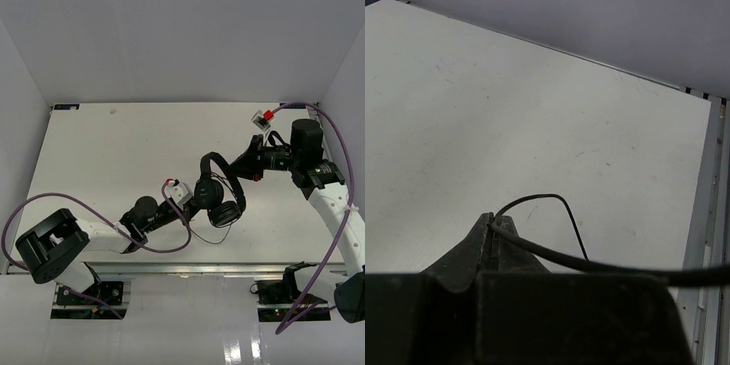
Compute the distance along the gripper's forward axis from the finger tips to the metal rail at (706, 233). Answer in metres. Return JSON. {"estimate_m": 0.097}
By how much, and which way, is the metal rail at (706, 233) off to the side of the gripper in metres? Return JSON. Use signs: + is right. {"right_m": 0.222}
